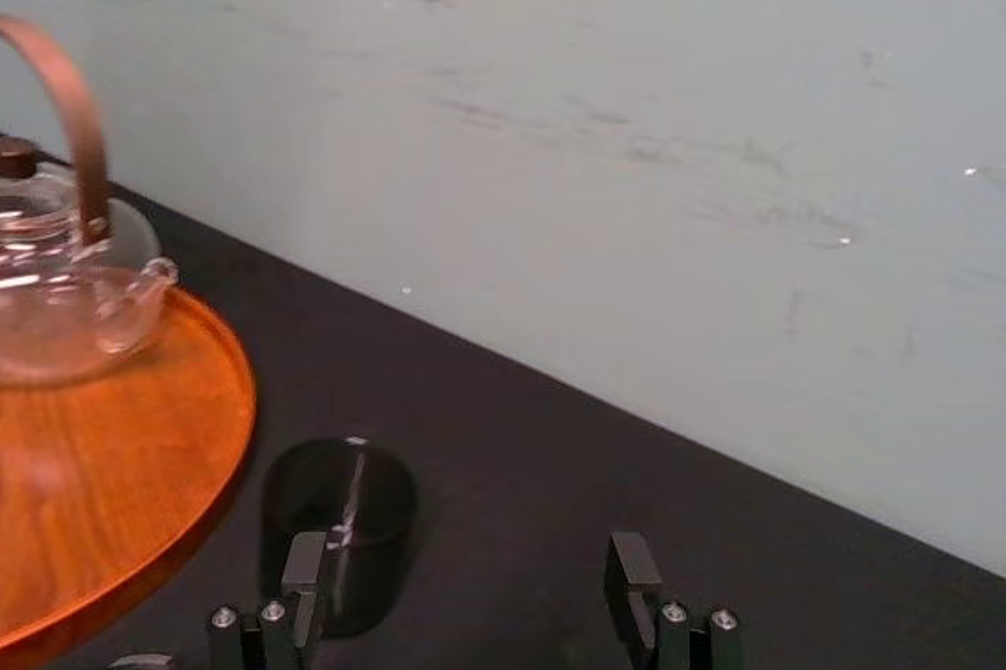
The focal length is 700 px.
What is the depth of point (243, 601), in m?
0.30
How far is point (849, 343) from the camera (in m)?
0.40
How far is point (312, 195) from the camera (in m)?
0.55
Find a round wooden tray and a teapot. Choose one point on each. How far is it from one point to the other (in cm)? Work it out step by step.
Round wooden tray: pixel (38, 510), depth ≈ 32.0 cm
Teapot: pixel (25, 280), depth ≈ 36.2 cm
Offset across the image ≈ 11.5 cm
Depth offset = 36.2 − 32.0 = 4.2 cm
Straight-line distance = √(offset across the image² + depth offset²) = √(11.5² + 4.2²) = 12.2 cm
